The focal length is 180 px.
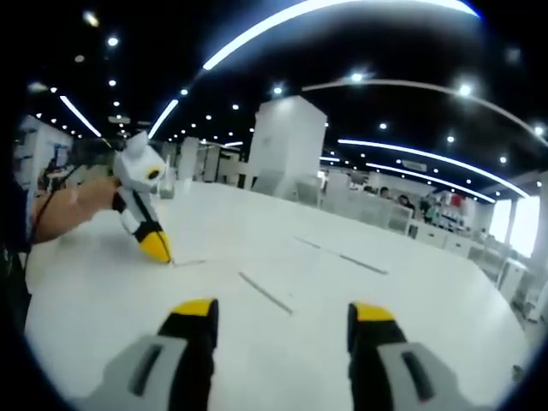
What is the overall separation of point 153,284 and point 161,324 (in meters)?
0.066

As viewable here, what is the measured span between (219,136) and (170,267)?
16.982 feet

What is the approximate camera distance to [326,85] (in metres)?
2.091

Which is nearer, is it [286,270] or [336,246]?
[286,270]

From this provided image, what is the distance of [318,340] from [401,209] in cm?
175.1

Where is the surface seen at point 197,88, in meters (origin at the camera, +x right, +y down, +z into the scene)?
(-1.523, -2.377, 2.440)

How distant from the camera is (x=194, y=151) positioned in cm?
468.2

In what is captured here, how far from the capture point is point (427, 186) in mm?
3685

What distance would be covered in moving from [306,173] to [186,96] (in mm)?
2870

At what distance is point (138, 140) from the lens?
19.2 cm

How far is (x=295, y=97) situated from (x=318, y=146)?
98.1cm

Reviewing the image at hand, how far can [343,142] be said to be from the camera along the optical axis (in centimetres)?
404.7

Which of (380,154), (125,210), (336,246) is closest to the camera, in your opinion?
(125,210)

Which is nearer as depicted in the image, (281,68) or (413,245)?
(413,245)

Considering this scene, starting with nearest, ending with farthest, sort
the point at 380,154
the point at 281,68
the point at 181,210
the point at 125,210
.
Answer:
the point at 125,210
the point at 181,210
the point at 281,68
the point at 380,154

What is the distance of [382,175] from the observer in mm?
4412

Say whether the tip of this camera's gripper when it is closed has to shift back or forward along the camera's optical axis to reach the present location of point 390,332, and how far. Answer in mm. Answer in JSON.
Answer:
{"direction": "back", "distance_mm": 65}

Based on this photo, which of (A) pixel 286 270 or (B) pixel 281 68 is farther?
(B) pixel 281 68

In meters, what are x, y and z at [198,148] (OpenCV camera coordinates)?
(-2.438, -2.051, 4.717)

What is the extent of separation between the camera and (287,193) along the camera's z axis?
2.662 m

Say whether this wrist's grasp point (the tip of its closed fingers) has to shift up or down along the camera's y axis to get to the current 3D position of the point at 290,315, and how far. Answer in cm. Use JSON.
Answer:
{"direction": "down", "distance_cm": 5.0}

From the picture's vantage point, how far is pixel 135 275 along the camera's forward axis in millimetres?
165

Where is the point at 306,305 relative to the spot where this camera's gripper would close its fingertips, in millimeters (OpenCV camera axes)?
(19, 48, 64)

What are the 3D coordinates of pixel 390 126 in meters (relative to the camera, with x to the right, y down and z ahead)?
(2.380, -1.948, 2.960)

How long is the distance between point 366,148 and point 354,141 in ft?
1.679

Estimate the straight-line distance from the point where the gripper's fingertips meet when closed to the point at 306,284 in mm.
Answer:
118

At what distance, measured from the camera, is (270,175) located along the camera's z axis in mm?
2010
